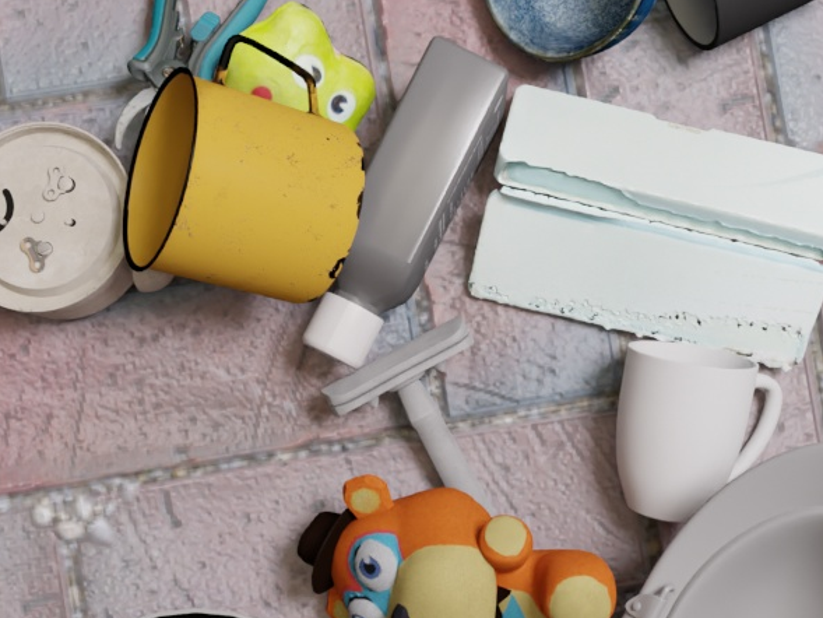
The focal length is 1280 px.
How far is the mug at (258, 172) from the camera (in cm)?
64.8
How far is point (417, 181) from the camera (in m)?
0.679
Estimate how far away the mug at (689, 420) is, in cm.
71.8
